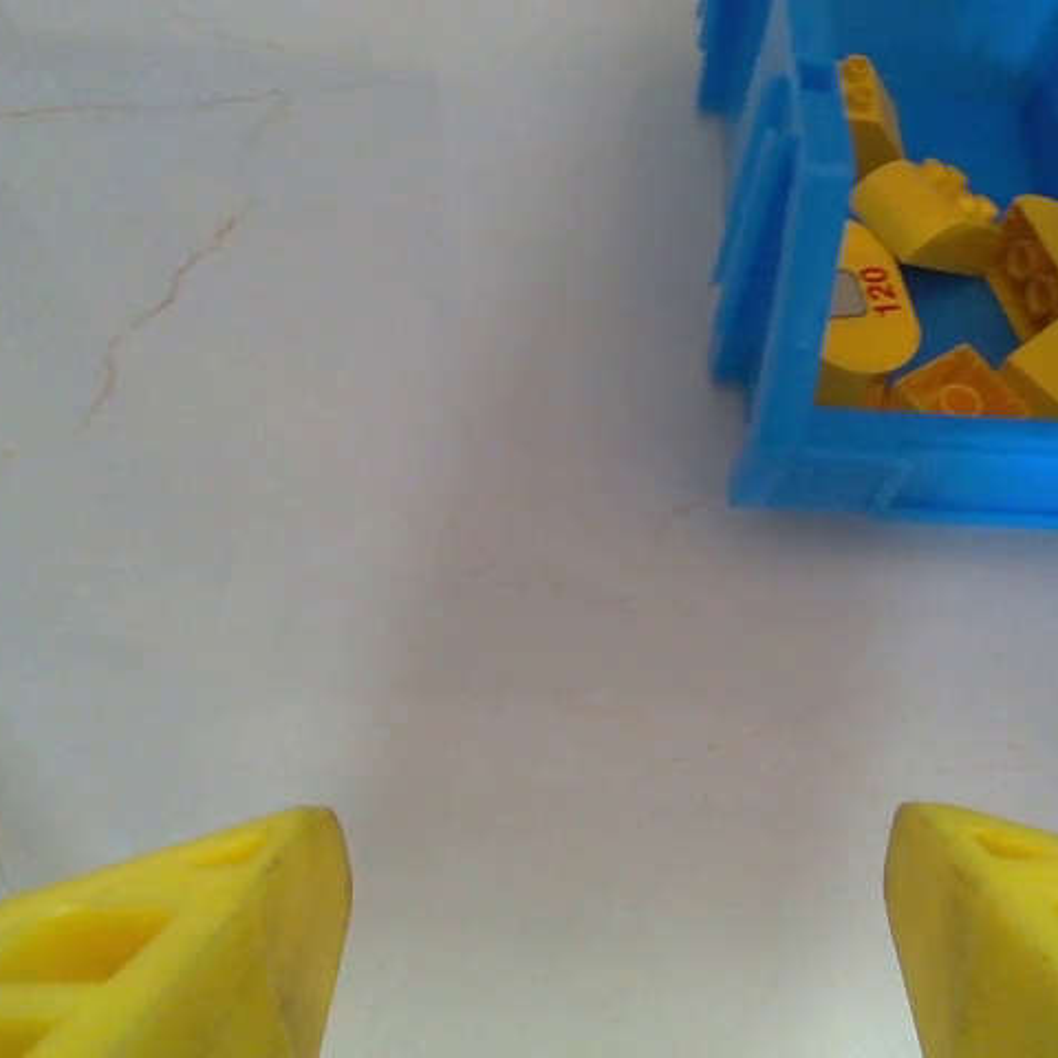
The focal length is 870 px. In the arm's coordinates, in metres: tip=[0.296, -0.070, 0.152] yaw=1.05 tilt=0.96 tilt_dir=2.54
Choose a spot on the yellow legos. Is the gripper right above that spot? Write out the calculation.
Yellow legos: at (926, 214)
Where the gripper would land: (556, 937)
Gap right in the picture ≈ 0.118 m
Gap up in the picture ≈ 0.216 m
Picture right, in the arm's axes = (cos(yaw), sin(yaw)) = (cos(1.05), sin(1.05)) = (0.498, 0.867)
Picture up, in the arm's axes = (-sin(yaw), cos(yaw)) = (-0.867, 0.498)
Move = gap right × picture right + gap up × picture up = 0.118 × (0.498, 0.867) + 0.216 × (-0.867, 0.498) = (-0.129, 0.210) m
New position = tip + move = (0.296, -0.070) + (-0.129, 0.210) = (0.167, 0.140) m
Distance to move = √((-0.129)² + 0.210²) = 0.246 m
Lined up (within 0.02 m)? 0.246 ≥ 0.02, so no
